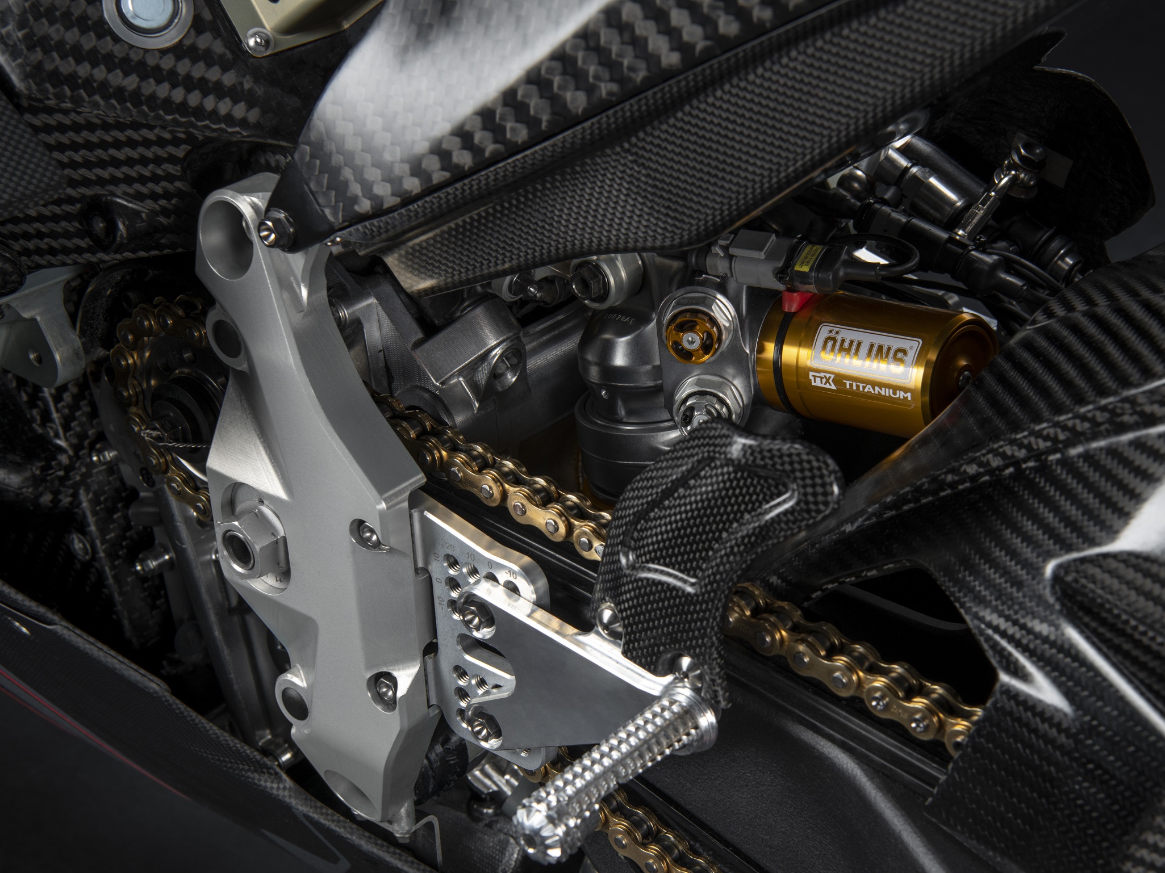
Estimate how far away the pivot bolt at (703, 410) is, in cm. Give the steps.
Edge pixels: (675, 420), (725, 402)
Actual span ≈ 2.1 cm
Span in pixels = √((725 - 675)² + (420 - 402)²) = 53 px
Focal length ≈ 2150 px
Distance = focal length × actual span / span in pixels = 2150 × 2.1 / 53 = 85.2 cm
